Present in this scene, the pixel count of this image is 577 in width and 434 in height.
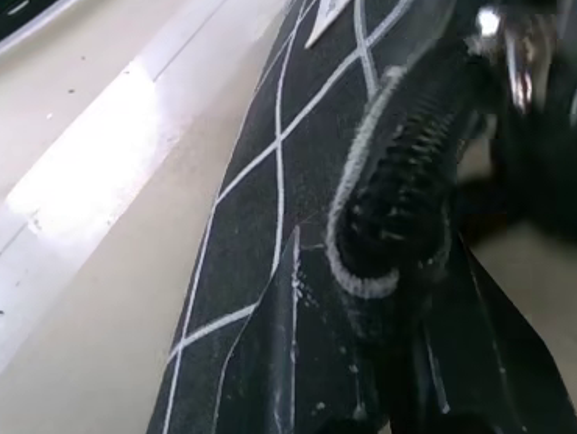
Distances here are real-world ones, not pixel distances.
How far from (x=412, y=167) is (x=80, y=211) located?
176mm

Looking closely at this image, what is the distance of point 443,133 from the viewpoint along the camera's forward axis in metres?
0.063

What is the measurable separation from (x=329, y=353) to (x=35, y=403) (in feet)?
0.441

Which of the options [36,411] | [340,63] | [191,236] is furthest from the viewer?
[191,236]

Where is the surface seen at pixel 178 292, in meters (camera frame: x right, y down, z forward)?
(-0.031, 0.022, 0.178)

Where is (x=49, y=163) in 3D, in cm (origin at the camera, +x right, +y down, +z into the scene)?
(-9.2, -2.1, 23.9)

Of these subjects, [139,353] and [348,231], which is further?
[139,353]

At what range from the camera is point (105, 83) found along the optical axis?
0.264m

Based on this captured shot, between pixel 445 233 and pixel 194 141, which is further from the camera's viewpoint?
pixel 194 141

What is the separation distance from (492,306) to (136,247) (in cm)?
14.6

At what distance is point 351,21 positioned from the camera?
0.424 ft

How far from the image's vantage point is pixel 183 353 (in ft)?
0.484

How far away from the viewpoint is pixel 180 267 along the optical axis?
18.4cm

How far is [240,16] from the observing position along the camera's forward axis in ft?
0.876

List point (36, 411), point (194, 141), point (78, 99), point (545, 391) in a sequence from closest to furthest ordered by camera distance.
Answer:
point (545, 391) → point (36, 411) → point (194, 141) → point (78, 99)

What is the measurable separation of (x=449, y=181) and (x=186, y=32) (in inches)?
9.22

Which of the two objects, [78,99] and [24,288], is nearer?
[24,288]

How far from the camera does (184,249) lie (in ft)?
0.618

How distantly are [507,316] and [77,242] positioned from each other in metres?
0.168

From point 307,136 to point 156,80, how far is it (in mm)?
145

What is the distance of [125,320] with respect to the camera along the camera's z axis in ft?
0.583

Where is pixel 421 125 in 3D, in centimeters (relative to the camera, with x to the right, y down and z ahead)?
(1.4, -0.9, 6.3)

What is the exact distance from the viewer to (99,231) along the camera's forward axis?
205 mm
